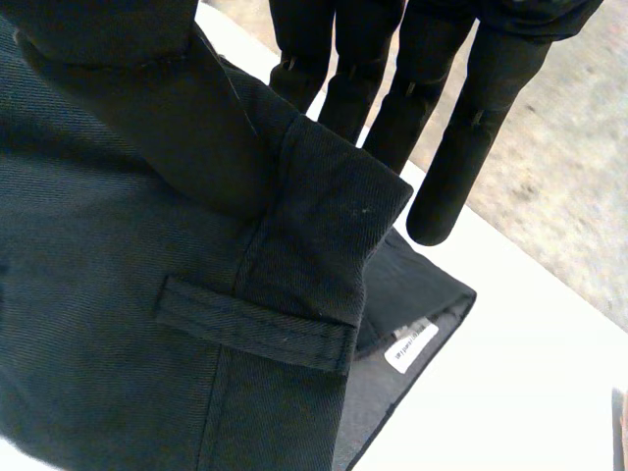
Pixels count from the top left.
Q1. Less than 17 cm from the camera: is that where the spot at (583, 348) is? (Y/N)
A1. N

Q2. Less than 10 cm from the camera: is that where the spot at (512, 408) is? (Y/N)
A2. N

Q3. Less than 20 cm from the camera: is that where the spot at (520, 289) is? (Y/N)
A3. N

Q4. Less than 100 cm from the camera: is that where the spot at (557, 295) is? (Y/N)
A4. Y

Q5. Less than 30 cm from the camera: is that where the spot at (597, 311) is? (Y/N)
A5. N

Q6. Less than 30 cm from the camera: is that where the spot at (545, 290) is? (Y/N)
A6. N

